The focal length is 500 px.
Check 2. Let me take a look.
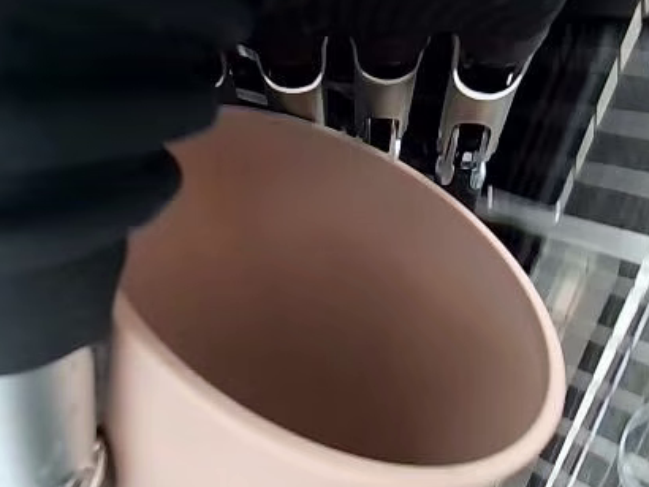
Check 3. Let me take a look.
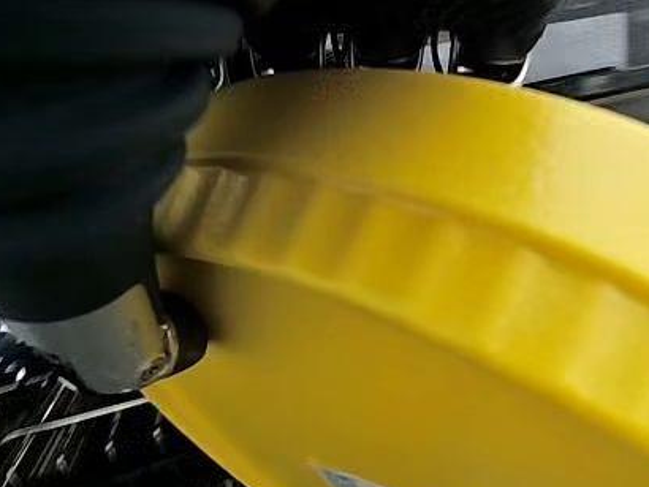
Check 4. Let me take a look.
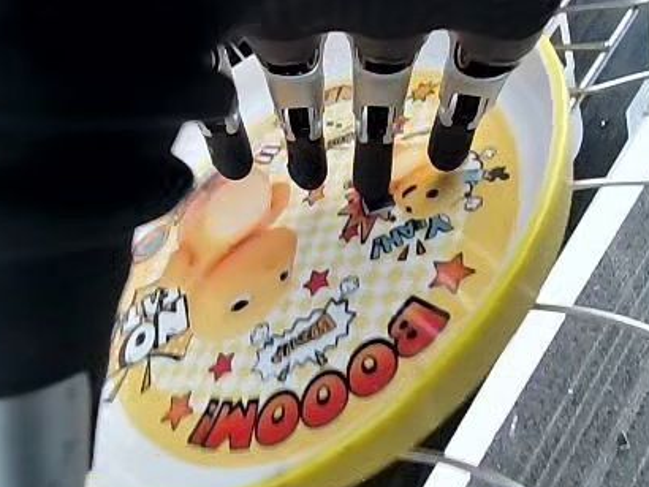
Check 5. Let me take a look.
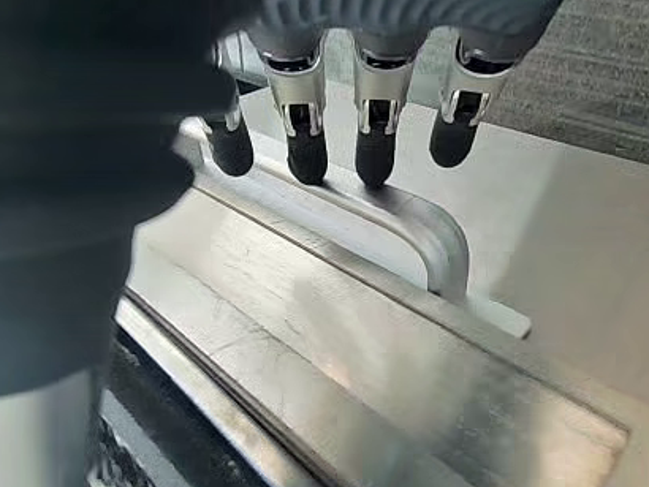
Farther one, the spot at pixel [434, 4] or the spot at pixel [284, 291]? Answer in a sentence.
The farther one is the spot at pixel [284, 291].
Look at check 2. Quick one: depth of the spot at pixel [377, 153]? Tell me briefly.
Somewhere near 0.133 m.
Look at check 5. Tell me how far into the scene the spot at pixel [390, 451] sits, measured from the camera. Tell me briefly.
About 0.091 m from the camera.
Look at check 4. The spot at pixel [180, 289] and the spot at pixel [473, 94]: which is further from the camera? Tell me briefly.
Probably the spot at pixel [180, 289].
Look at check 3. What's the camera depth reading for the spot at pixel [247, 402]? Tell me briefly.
Maybe 0.149 m.
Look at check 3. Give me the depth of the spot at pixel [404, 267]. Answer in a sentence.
The camera is 0.067 m from the spot at pixel [404, 267].
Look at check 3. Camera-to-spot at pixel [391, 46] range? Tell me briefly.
Estimated at 0.098 m.
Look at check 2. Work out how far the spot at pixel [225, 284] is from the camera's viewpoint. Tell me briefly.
0.137 m from the camera.
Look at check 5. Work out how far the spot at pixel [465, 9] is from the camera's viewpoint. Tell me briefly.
0.077 m.
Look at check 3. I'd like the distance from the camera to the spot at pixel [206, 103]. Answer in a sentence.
Its depth is about 0.065 m.
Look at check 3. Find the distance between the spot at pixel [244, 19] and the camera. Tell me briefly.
Maybe 0.063 m.
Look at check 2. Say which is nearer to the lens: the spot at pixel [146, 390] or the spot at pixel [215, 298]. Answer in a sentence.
The spot at pixel [146, 390] is the nearer one.
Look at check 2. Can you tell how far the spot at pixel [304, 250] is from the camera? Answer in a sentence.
It's about 0.141 m away.
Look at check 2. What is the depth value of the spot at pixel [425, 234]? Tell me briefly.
About 0.133 m.
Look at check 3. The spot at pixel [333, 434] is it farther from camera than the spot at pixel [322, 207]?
Yes.
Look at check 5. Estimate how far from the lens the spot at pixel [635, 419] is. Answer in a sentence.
It's roughly 0.098 m from the lens.
